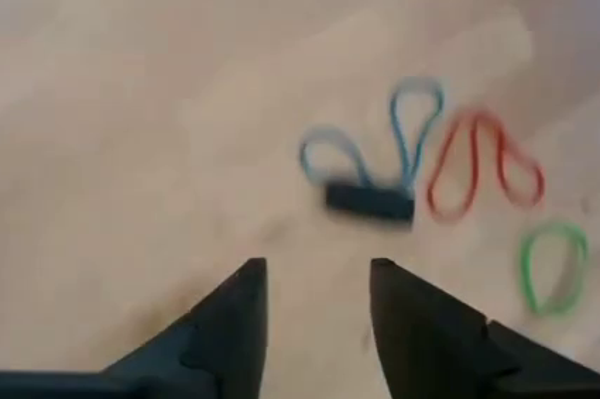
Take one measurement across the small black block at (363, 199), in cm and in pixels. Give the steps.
Actual span ≈ 5.9 cm
Edge pixels: (323, 192), (414, 209)
Span in the image = √((414 - 323)² + (209 - 192)²) = 93 px
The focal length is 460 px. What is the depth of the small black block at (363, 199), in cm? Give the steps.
Depth = focal length × actual span / span in the image = 460 × 5.9 / 93 = 29.2 cm
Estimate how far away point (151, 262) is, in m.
0.26
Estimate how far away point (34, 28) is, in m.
0.27
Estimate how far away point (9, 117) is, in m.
0.25
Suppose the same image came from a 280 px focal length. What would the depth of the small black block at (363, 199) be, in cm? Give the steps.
Depth = focal length × actual span / span in the image = 280 × 5.9 / 93 = 17.8 cm
